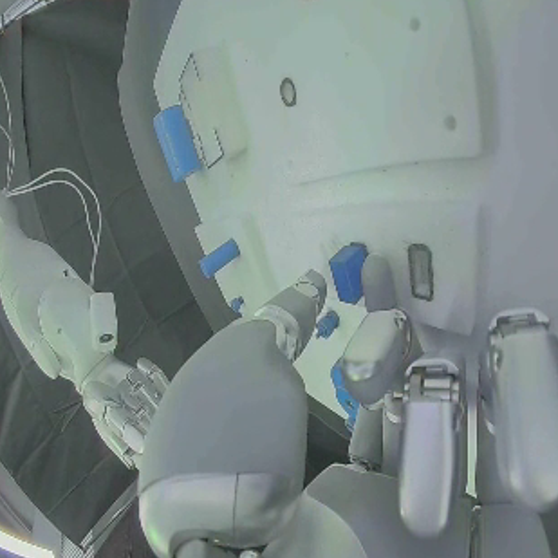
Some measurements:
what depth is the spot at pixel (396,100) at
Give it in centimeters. 7.7 cm
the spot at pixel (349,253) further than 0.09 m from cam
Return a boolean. true
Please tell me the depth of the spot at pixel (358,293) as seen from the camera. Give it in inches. 4.8 in
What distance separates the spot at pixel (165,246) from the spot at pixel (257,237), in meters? 1.000 m
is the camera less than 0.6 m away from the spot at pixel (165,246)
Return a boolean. false
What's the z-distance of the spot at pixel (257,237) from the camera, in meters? 0.222 m
